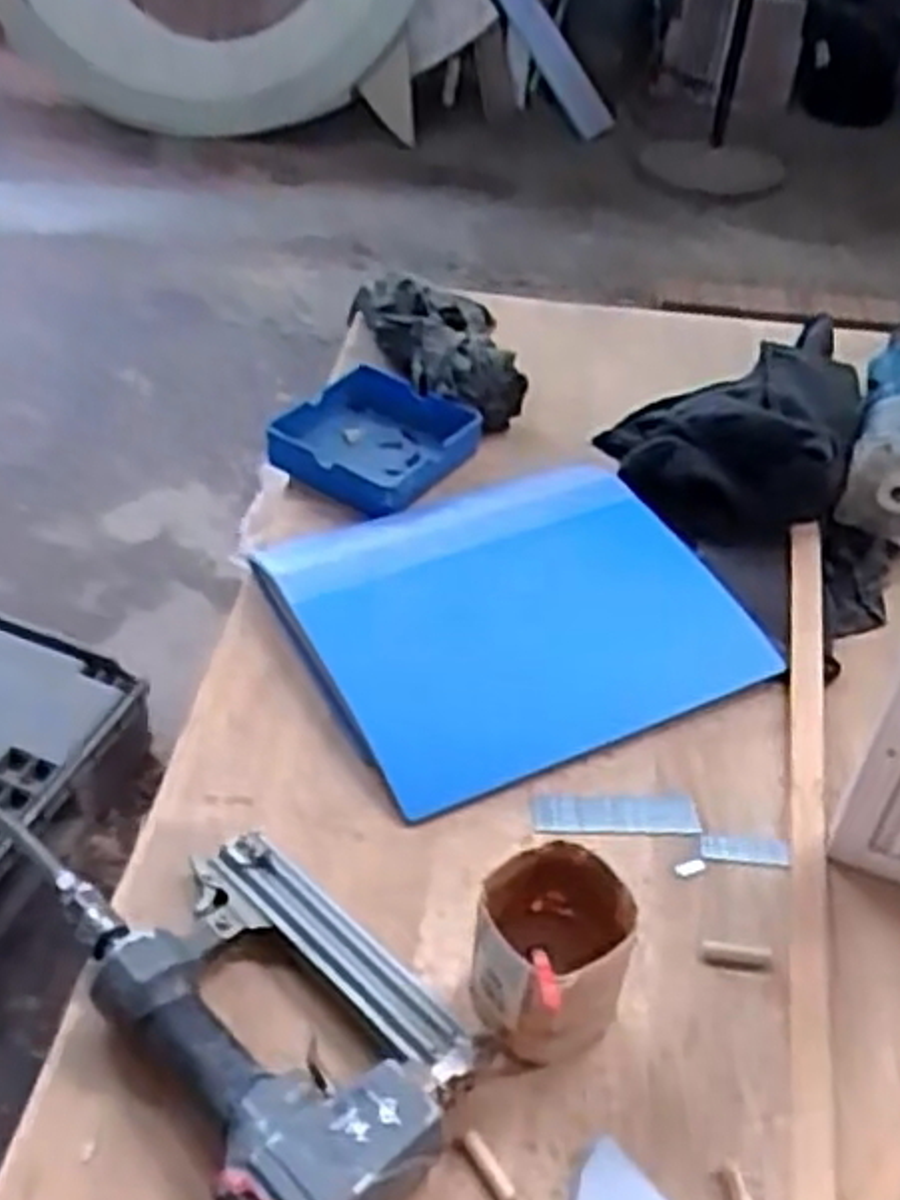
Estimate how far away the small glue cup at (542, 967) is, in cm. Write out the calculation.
Endpoints: (553, 839), (553, 1063)
Physical size ≈ 12.3 cm
Apparent size = 1063 − 839 = 224 px
Focal length ≈ 1190 px
Distance from the camera = focal length × physical size / apparent size = 1190 × 12.3 / 224 = 65.3 cm
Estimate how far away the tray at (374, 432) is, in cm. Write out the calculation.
Endpoints: (267, 458), (480, 420)
Physical size ≈ 19.5 cm
Apparent size = √((480 − 267)² + (458 − 420)²) = 216 px
Distance from the camera = focal length × physical size / apparent size = 1190 × 19.5 / 216 = 107.4 cm
